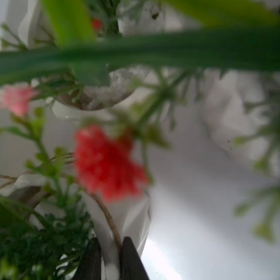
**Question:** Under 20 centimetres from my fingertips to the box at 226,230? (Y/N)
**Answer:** Y

